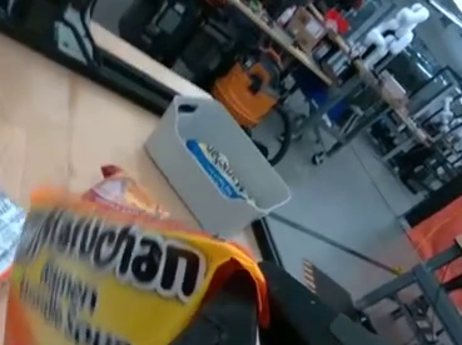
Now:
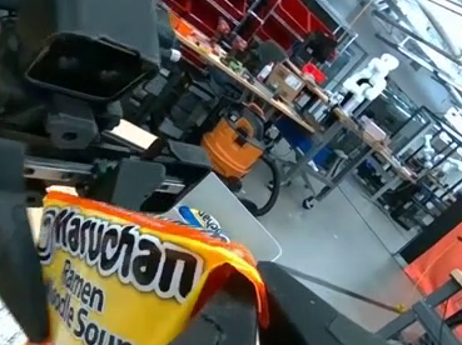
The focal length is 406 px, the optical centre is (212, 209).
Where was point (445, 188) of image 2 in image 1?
[458, 154]
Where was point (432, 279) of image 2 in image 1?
[434, 243]
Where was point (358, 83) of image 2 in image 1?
[383, 34]
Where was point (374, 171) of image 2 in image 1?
[388, 132]
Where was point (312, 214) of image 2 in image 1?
[320, 170]
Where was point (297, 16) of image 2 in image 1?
out of view
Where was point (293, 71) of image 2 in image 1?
[315, 17]
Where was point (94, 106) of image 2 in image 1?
moved
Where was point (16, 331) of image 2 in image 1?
[6, 250]
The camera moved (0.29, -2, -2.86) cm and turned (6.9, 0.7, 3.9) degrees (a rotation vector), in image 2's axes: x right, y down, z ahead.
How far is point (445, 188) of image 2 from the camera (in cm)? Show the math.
Same point in image 1: (458, 154)
Lens distortion: small
With the camera's turn undone = (458, 154) rotated by (-6.9, -0.7, -3.9) degrees = (446, 187)
Shift in x = 446 - 445 = 1 px, too small to triangulate
Depth by eye ≈ 489.6 cm
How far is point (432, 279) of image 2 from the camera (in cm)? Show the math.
Same point in image 1: (434, 243)
Lens distortion: small
With the camera's turn undone = (434, 243) rotated by (-6.9, -0.7, -3.9) degrees = (434, 277)
Shift in x = 434 - 432 = 2 px, too small to triangulate
Depth by eye ≈ 412.5 cm
